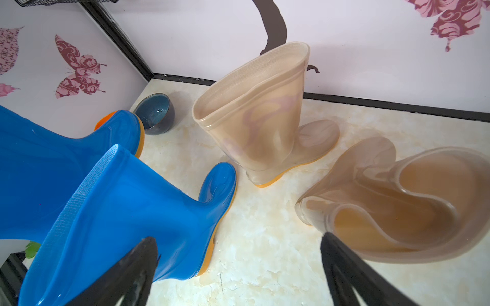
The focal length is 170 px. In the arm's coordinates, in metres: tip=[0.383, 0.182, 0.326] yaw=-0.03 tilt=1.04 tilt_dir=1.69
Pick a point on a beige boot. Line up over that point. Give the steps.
Beige boot: pixel (247, 111)
Spot straight below the gripper: (277, 256)
Error right in the image ≈ -0.005 m
Error up in the image ≈ 0.150 m
Image right, in the arm's axes = (cos(yaw), sin(yaw)) = (cos(-0.03), sin(-0.03)) = (1.000, -0.030)
Image up, in the arm's axes = (-sin(yaw), cos(yaw)) = (0.030, 1.000)
Move = error right * image right + error up * image up = -0.005 * (1.000, -0.030) + 0.150 * (0.030, 1.000) = (-0.001, 0.150) m
Target = tip + move = (0.383, 0.182) + (-0.001, 0.150) = (0.382, 0.332) m
Distance to move = sqrt((-0.001)^2 + 0.150^2) = 0.150 m
Lined up to begin with (within 0.02 m)? 0.150 >= 0.02, so no
